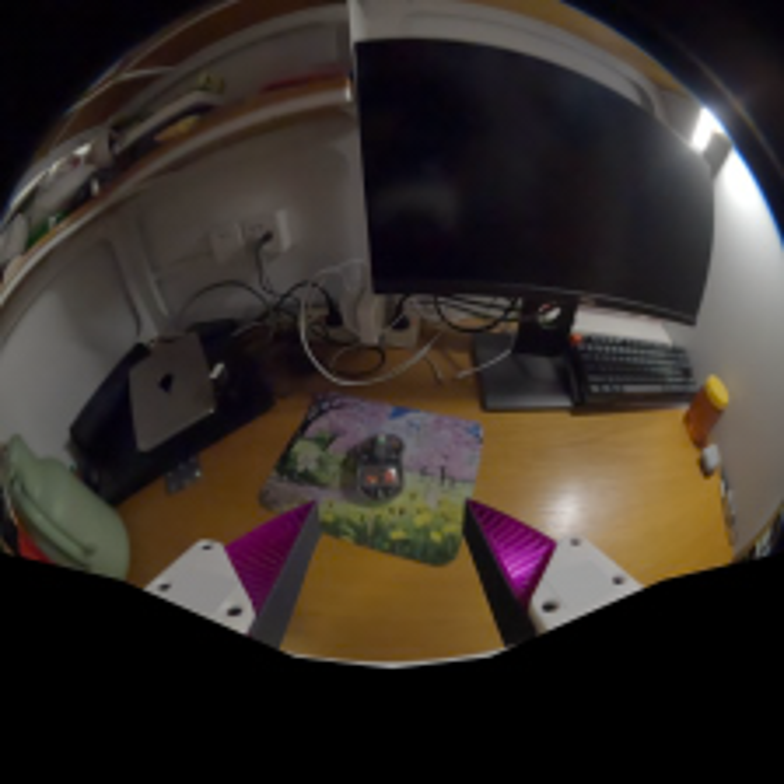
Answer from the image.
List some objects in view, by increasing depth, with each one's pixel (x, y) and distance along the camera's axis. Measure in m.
1. small white object: [575, 582], 0.069 m
2. small white object: [204, 582], 0.070 m
3. colorful floral mouse pad: [425, 519], 0.341 m
4. black computer mouse: [379, 460], 0.366 m
5. black keyboard: [610, 372], 0.416 m
6. white wall socket: [260, 225], 0.495 m
7. small white object: [225, 239], 0.509 m

